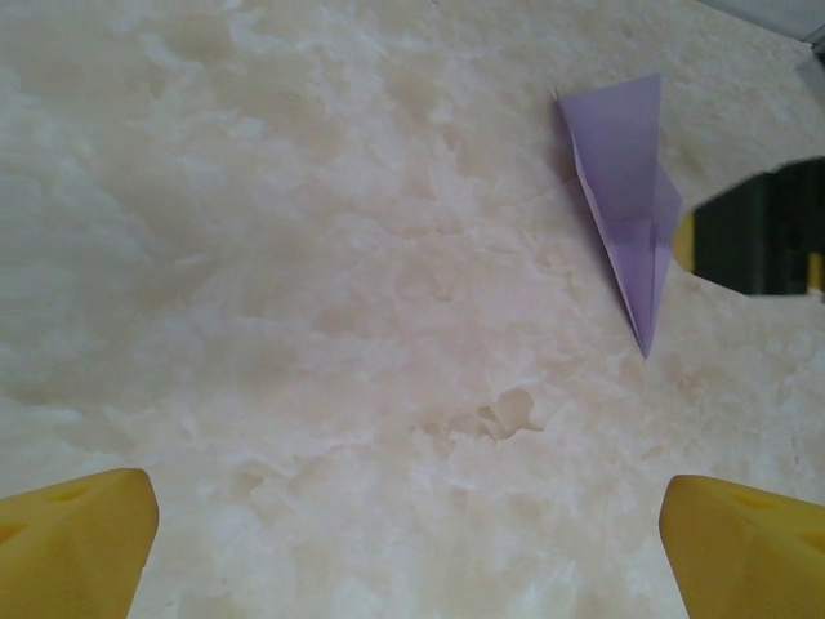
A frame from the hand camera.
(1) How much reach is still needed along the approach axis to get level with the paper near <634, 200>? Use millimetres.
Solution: 314 mm
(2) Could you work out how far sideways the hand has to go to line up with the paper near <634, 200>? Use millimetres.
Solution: 172 mm to the right
